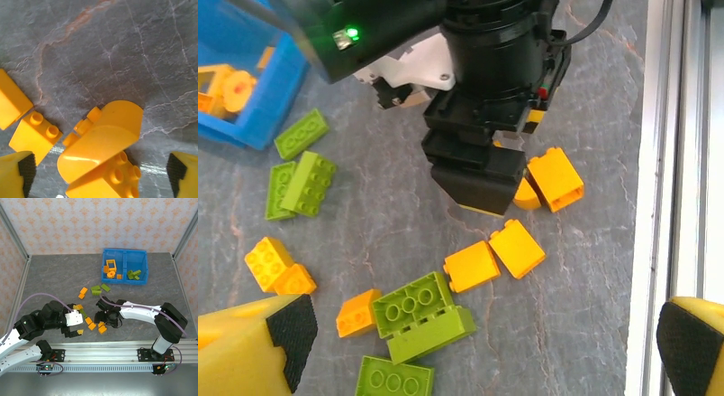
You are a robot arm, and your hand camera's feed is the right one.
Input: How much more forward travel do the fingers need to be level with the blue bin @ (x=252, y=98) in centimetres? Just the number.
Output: 32.1
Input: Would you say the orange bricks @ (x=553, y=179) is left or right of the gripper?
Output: right
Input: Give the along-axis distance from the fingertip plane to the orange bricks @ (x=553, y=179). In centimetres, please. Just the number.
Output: 19.2
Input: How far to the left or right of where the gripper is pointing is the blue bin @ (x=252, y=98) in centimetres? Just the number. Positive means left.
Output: 26.3
